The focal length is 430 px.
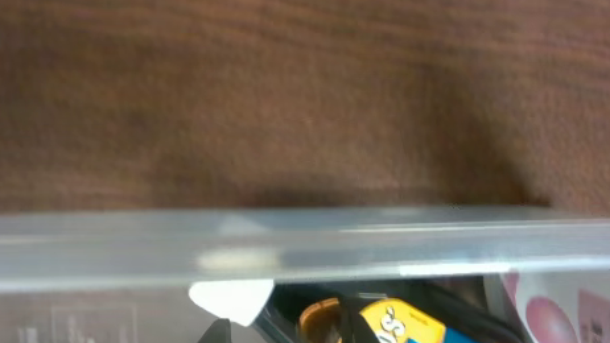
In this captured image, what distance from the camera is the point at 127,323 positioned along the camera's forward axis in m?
0.154

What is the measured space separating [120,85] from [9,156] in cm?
4.7

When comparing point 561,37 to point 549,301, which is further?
point 561,37

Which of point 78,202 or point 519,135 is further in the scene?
point 519,135

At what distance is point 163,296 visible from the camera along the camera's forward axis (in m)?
0.156

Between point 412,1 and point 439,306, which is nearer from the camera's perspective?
point 439,306

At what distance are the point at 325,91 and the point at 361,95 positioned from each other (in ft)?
0.045

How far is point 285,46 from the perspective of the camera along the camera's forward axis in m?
0.157

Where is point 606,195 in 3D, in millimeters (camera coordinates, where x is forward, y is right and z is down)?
(183, 122, 10)

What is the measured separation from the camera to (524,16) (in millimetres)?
172

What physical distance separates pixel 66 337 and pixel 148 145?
78 millimetres

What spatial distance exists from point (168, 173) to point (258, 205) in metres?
0.035

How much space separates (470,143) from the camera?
17.1 cm

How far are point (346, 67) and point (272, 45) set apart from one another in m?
0.029

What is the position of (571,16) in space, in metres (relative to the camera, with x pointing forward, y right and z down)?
(0.176, 0.102, -0.060)

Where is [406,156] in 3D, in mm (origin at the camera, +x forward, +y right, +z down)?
(168, 38, -6)

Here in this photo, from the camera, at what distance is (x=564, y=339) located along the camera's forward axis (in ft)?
0.442

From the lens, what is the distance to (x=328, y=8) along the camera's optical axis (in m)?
0.159

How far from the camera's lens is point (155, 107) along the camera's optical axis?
0.495 ft

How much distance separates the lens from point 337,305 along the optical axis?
13.4cm

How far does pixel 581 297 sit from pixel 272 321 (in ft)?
0.298
